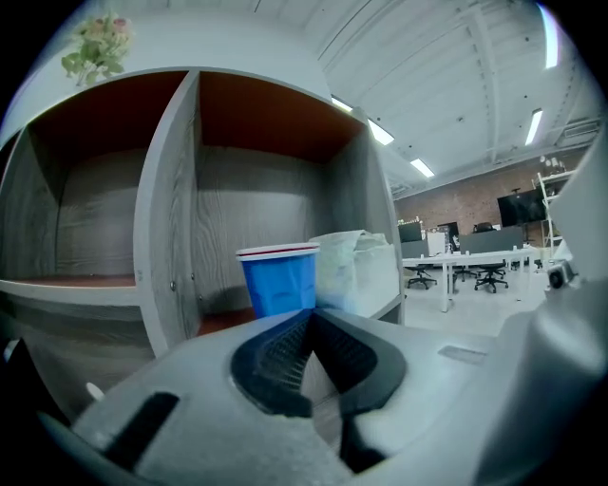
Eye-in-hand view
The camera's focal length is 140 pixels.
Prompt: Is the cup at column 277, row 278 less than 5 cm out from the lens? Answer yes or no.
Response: no

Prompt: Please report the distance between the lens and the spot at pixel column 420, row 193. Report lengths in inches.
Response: 156.7 in

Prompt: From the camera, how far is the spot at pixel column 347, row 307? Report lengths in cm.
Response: 12.6 cm

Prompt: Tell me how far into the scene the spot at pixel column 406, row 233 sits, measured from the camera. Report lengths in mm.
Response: 2058 mm

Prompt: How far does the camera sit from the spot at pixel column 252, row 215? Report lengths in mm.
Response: 219 mm

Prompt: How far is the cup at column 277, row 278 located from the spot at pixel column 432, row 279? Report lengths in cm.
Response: 410.9 cm

